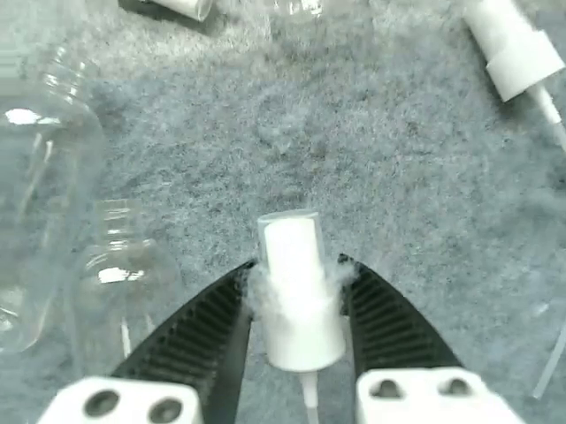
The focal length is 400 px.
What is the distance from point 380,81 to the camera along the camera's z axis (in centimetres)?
16.8

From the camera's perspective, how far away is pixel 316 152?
0.553 ft

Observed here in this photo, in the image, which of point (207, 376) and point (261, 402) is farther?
point (261, 402)

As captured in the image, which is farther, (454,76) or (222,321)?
(454,76)

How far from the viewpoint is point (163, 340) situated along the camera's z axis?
9.4 centimetres

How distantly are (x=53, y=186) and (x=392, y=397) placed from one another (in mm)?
154

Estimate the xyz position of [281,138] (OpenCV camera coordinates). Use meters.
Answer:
(-0.001, -0.031, 0.168)

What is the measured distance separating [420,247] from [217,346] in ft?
0.358

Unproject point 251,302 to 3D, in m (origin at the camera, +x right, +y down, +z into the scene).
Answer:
(-0.009, 0.027, 0.117)

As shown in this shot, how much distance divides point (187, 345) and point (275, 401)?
97 mm

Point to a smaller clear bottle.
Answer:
[124,286]

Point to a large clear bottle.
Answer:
(39, 177)

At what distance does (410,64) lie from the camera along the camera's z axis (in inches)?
6.60

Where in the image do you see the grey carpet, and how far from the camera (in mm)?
(381, 158), 170 mm

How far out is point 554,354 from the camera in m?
0.178

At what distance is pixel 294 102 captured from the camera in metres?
0.167

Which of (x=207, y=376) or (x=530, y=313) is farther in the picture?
(x=530, y=313)

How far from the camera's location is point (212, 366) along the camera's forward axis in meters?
0.089

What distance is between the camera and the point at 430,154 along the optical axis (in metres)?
0.171

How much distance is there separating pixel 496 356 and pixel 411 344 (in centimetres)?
11.5
